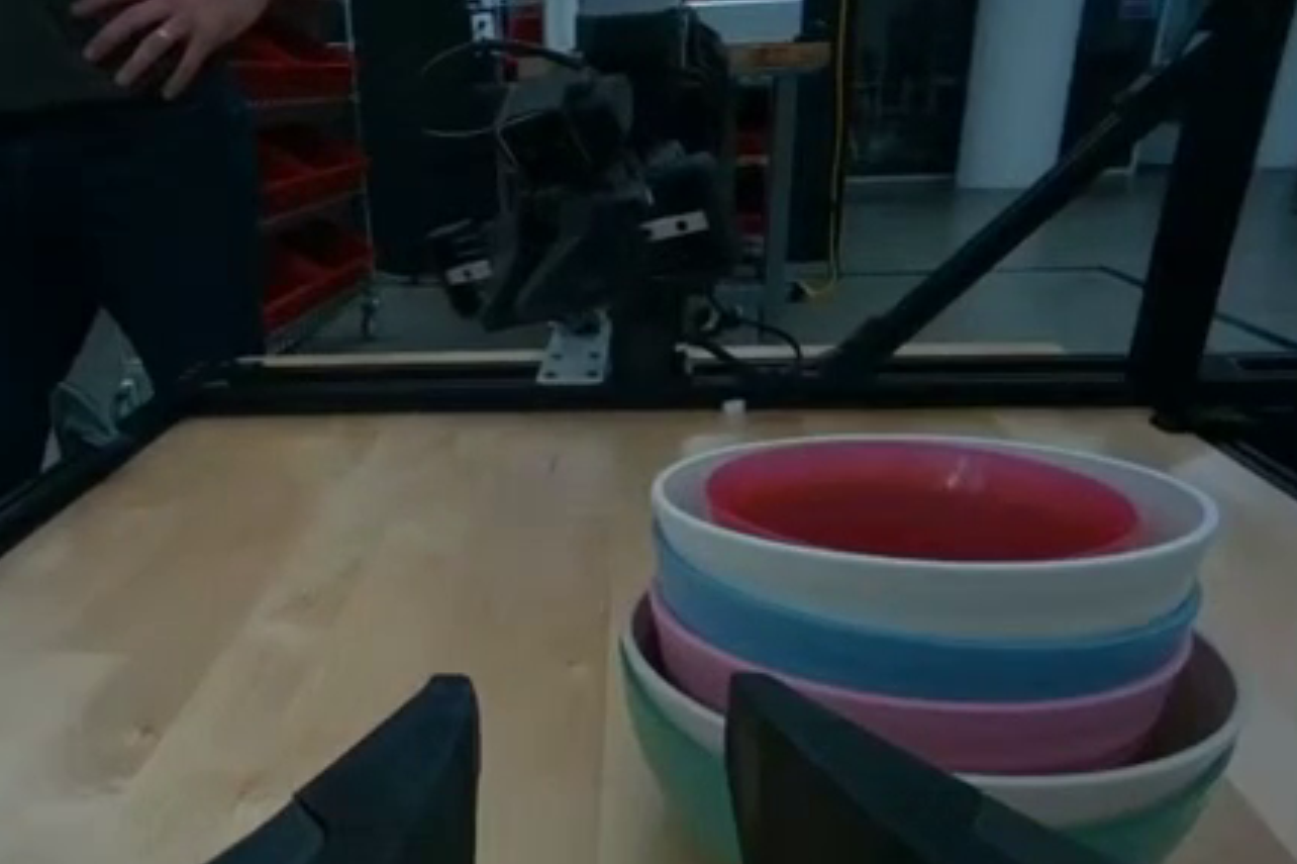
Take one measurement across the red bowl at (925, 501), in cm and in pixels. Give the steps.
Actual size ≈ 12.3 cm
Opposite edges: (707, 487), (1136, 514)
Size in pixels = √((1136 - 707)² + (514 - 487)²) = 430 px
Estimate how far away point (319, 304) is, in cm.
358.3
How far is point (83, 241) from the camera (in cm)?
110.5
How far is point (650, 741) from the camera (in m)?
0.284
